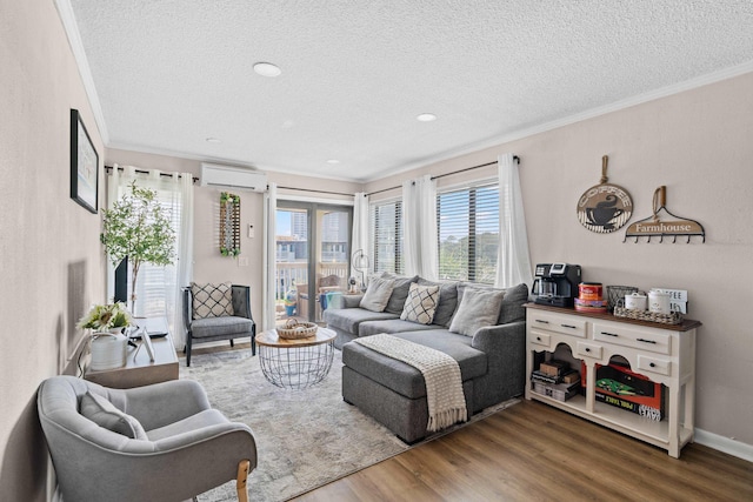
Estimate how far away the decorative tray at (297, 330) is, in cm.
333.0
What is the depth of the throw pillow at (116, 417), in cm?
145.3
